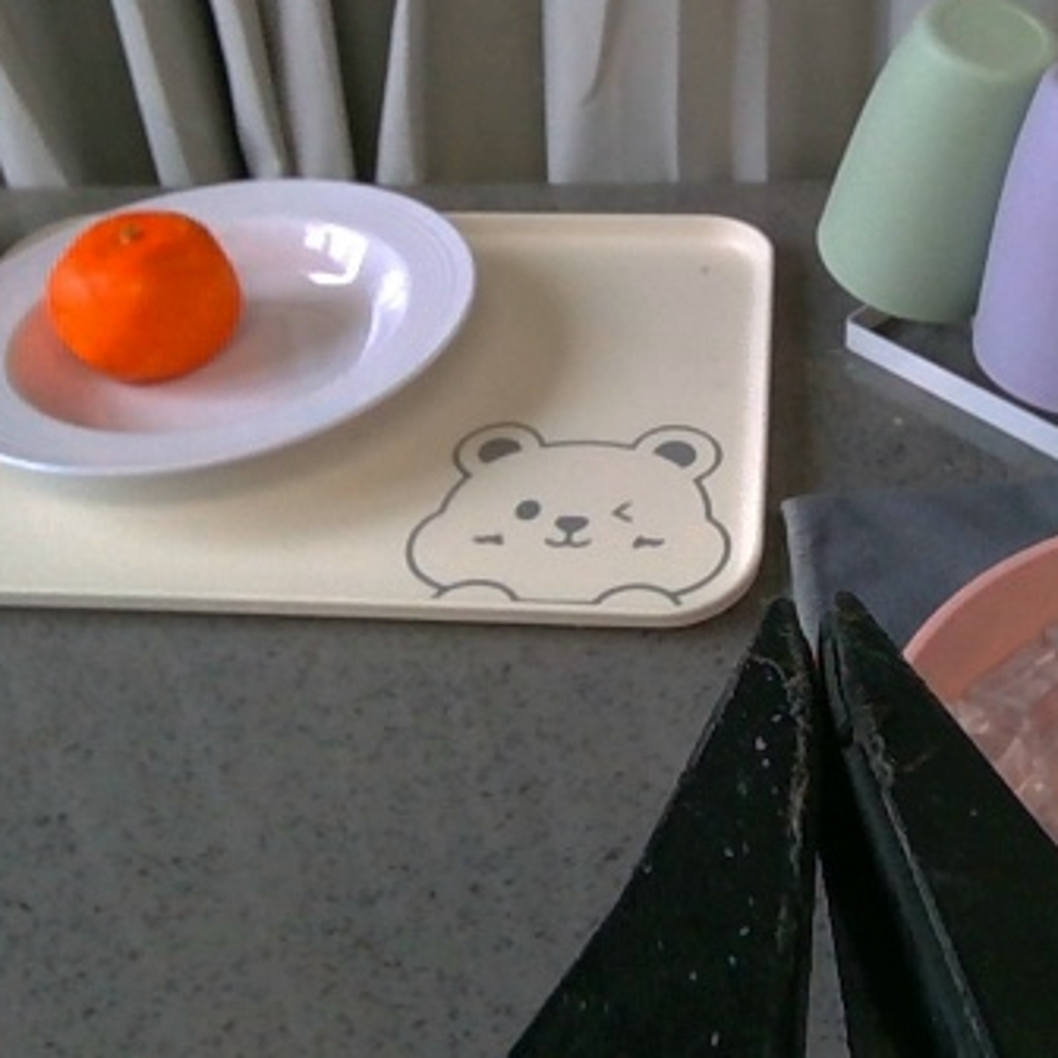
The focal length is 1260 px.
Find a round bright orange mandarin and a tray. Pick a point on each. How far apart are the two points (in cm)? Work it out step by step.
Round bright orange mandarin: pixel (140, 291), depth: about 50.2 cm
Tray: pixel (568, 477), depth: about 48.0 cm
Gap across the image: about 18.9 cm
Depth gap = 50.2 - 48.0 = 2.2 cm
Total distance = sqrt(gap across the image^2 + depth gap^2) = sqrt(18.9^2 + 2.2^2) = 19.0 cm
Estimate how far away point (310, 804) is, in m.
0.360
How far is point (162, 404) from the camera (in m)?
0.525
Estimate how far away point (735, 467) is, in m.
0.481
